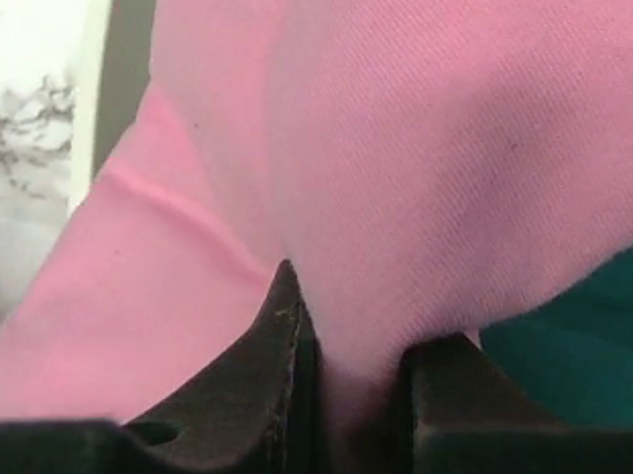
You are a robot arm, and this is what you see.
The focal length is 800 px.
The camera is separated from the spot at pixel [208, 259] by 6.9 inches.
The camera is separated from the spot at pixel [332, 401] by 4.1 inches.
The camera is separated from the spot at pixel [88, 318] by 7.9 inches.
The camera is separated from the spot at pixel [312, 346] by 4.2 inches.
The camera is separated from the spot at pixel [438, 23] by 3.8 inches.
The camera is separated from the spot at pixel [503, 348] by 8.5 inches.
